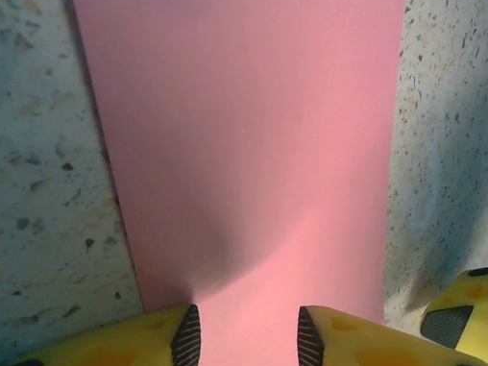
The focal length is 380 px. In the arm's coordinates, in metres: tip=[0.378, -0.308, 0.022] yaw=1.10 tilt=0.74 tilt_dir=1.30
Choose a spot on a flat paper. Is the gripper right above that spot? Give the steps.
Flat paper: pixel (242, 129)
Where the gripper would land: (223, 304)
Offset right in the picture ≈ 0.007 m
Offset up in the picture ≈ 0.046 m
Picture right, in the arm's axes = (cos(yaw), sin(yaw)) = (cos(1.10), sin(1.10)) = (0.454, 0.891)
Picture up, in the arm's axes = (-sin(yaw), cos(yaw)) = (-0.891, 0.454)
Move = offset right * picture right + offset up * picture up = 0.007 * (0.454, 0.891) + 0.046 * (-0.891, 0.454) = (-0.038, 0.027) m
Goal = tip + move = (0.378, -0.308) + (-0.038, 0.027) = (0.340, -0.281) m
Length of the move = sqrt((-0.038)^2 + 0.027^2) = 0.047 m
Lined up (within 0.02 m)? 0.047 >= 0.02, so no
